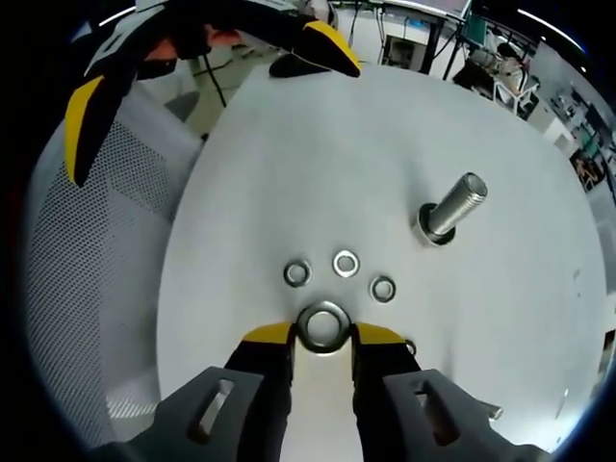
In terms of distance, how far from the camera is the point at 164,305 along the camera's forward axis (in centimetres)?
12.9

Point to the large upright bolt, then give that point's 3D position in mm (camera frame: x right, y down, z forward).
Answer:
[452, 206], at (84, -18, 105)

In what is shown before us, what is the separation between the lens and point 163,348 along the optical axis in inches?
4.48

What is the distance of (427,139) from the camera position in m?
0.194

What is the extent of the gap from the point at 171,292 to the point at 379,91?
349 mm

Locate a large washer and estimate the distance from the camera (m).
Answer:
(322,328), 0.123 m

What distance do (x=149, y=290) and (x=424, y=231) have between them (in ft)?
0.799

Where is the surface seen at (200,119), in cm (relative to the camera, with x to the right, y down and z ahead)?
(-104.1, -103.6, 140.2)

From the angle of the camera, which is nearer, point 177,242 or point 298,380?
point 298,380

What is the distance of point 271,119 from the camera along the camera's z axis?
20.8 centimetres

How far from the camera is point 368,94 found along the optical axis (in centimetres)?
23.1

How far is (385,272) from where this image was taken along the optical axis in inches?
5.41

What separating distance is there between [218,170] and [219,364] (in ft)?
0.567

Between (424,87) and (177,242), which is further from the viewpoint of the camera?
(424,87)

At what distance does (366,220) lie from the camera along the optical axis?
0.503 ft

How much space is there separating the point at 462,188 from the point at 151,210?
25.4cm

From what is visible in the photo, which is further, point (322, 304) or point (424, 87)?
point (424, 87)

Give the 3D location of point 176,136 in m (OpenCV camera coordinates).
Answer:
(-0.157, -0.111, 0.170)

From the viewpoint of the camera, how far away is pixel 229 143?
0.641ft

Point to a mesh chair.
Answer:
[88,290]
